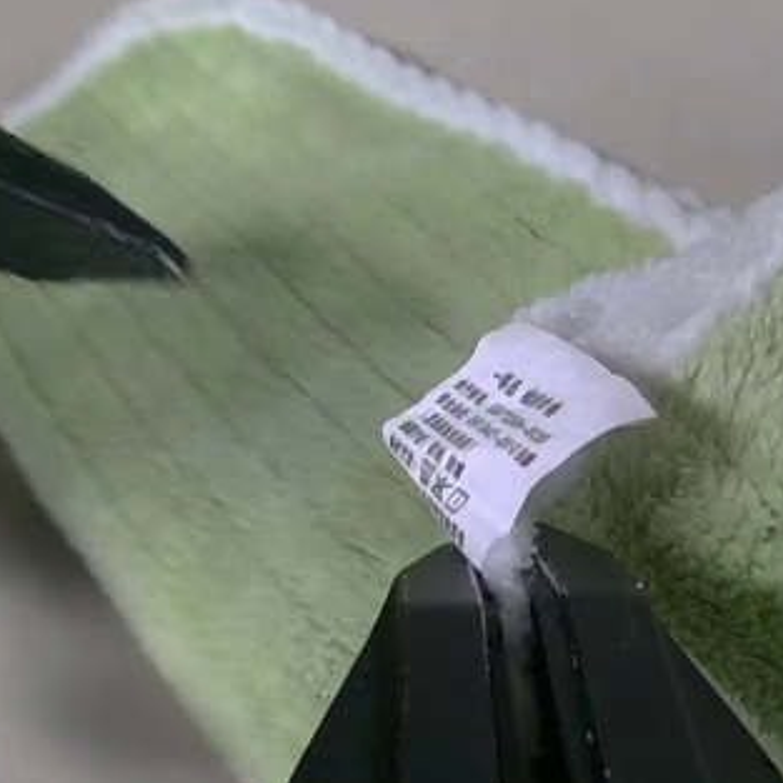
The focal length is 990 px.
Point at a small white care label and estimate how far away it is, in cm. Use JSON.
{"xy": [506, 434], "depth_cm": 9.8}
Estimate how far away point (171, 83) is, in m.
0.26
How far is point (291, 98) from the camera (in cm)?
23.0
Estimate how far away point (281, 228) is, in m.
0.20
